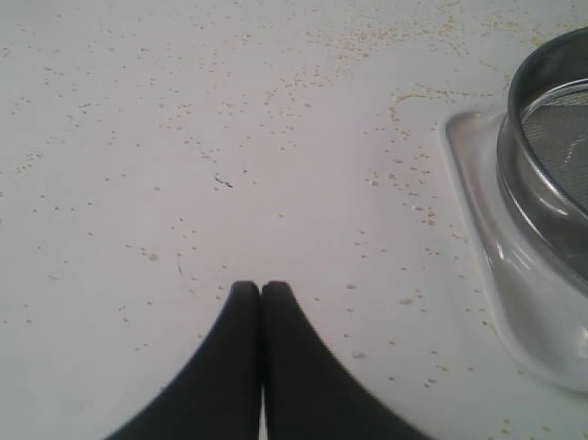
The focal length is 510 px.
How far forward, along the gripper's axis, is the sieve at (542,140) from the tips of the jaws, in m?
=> Roughly 0.217 m.
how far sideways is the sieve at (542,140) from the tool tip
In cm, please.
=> 18.2 cm right.
